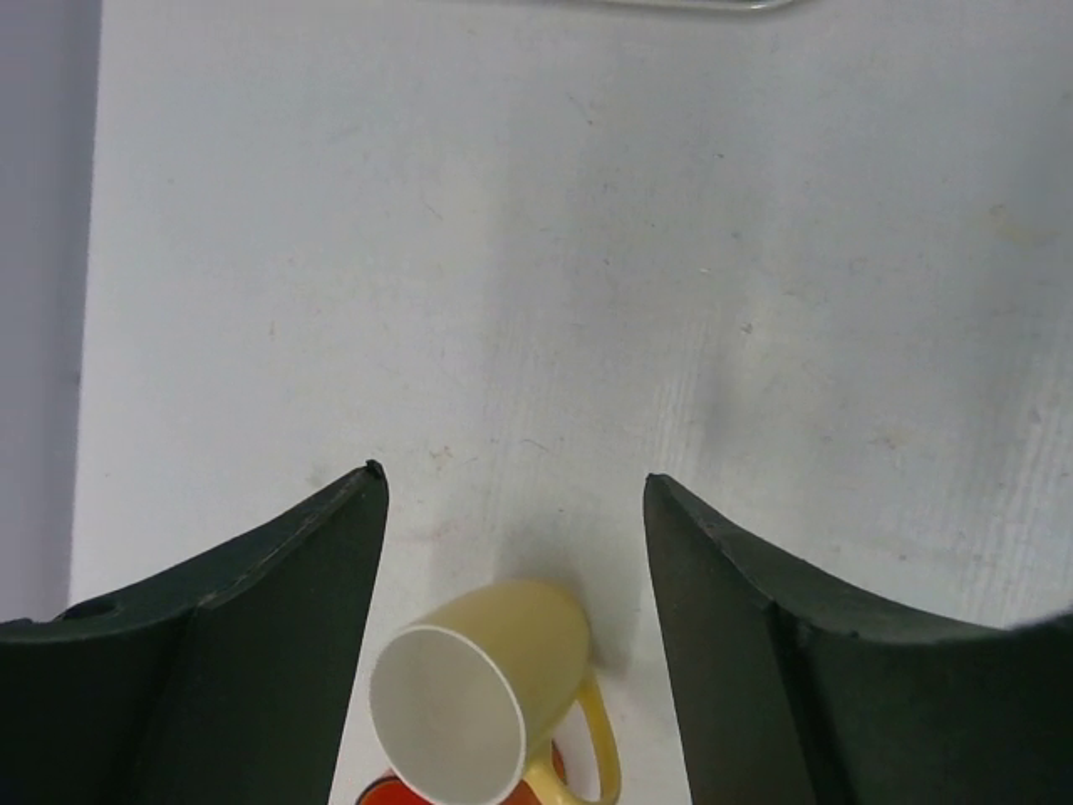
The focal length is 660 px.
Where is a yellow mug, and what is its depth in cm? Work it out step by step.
Location: (475, 686)
Edge pixels: (369, 692), (599, 692)
Size in pixels = 599 - 369 = 230 px
Actual size ~ 11.0 cm
Depth = focal length * actual size / size in pixels = 660 * 11.0 / 230 = 31.6 cm
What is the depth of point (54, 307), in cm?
51.9
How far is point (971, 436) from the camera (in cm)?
27.2
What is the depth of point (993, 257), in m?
0.264
